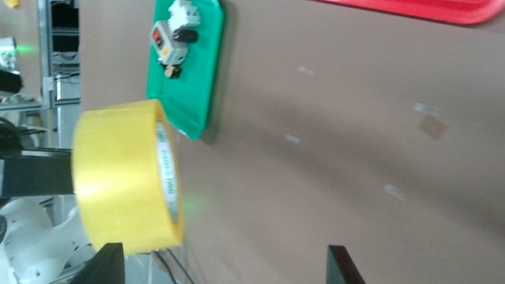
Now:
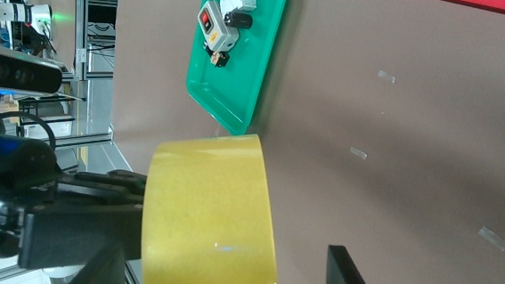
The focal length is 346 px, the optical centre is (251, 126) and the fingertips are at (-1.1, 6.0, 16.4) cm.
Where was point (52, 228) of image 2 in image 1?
[17, 171]
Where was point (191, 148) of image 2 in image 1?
[107, 110]
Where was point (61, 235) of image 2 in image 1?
[23, 176]
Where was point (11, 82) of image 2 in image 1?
out of view
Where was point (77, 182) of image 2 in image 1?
[36, 152]
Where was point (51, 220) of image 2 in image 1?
[15, 166]
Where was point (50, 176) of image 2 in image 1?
[15, 151]
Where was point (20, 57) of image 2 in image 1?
out of view
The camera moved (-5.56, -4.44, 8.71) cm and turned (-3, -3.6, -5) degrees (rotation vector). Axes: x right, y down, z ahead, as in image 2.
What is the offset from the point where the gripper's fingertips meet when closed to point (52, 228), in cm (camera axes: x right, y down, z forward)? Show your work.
Same point in image 1: (17, 171)
Lens distortion: small
Without the rotation = (17, 171) rotated by (3, 3.6, 5) degrees = (46, 133)
Parallax in y = 133 − 228 = -95 px
Pixels from centre = 133 − 126 = 7 px
Depth = (focal length × move down − pixels from centre × move ahead) / parallax = (346 × (-4.44) − 7 × 8.71) / (-95) = (-1536.24 − 60.97) / (-95) = -1597.21 / (-95) = 16.8 cm
Right of the camera = (x − centre x) × depth / focal length = (52 − 251) × 16.8 / 346 = -9.7 cm
Down from the camera = (y − centre y) × depth / focal length = (228 − 126) × 16.8 / 346 = 5.0 cm
Offset = (right, down, depth) − fingertips = (-9.7, 5.0, 16.8) − (-1.1, 6.0, 16.4) = (-8.6, -1.0, 0.4) cm
Is that point where the fingertips would close? no
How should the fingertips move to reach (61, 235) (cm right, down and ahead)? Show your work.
Same point in image 1: (23, 176)
Lens distortion: small
Without the rotation = (23, 176) rotated by (3, 3.6, 5) degrees = (51, 138)
Parallax in y = 138 − 235 = -97 px
Pixels from centre = 138 − 126 = 12 px
Depth = (focal length × move down − pixels from centre × move ahead) / parallax = (346 × (-4.44) − 12 × 8.71) / (-97) = (-1536.24 − 104.52) / (-97) = -1640.76 / (-97) = 16.9 cm
Right of the camera = (x − centre x) × depth / focal length = (61 − 251) × 16.9 / 346 = -9.3 cm
Down from the camera = (y − centre y) × depth / focal length = (235 − 126) × 16.9 / 346 = 5.3 cm
Offset = (right, down, depth) − fingertips = (-9.3, 5.3, 16.9) − (-1.1, 6.0, 16.4) = (-8.2, -0.7, 0.5) cm
Is that point where the fingertips would close? no
